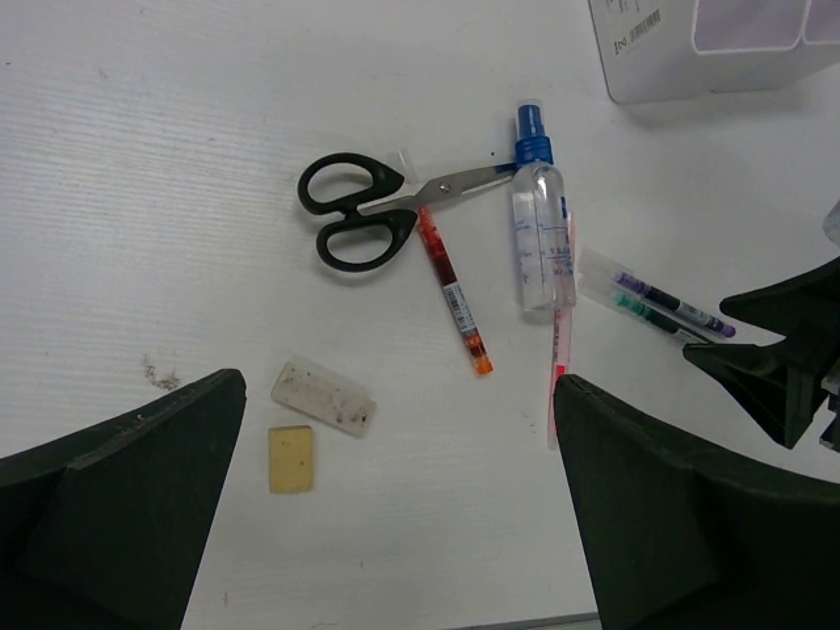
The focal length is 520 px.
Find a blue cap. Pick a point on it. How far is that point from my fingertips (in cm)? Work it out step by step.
Where the fingertips would meet: at (394, 381), depth ≈ 14.9 cm
Blue cap: at (532, 145), depth ≈ 31.3 cm
Ahead = object depth − fingertip depth = 31.3 − 14.9 = 16.4 cm
Right of the fingertips ≈ 7.8 cm
Down from the fingertips ≈ -12.6 cm
Total distance = √(ahead² + right² + down²) = √(16.4² + 7.8² + (-12.6)²) = 22.1 cm
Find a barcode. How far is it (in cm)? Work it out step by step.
Position in the image: (453, 292)
Opposite edges: (450, 285), (468, 331)
Size in pixels = √((468 − 450)² + (331 − 285)²) = 49 px
Real size ≈ 2.9 cm
Depth = focal length × real size ÷ size in pixels = 520 × 2.9 ÷ 49 = 30.8 cm
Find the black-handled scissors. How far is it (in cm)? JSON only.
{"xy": [395, 215], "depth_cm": 28.4}
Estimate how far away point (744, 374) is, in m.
0.289
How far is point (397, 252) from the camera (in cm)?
30.2
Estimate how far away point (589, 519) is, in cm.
11.9
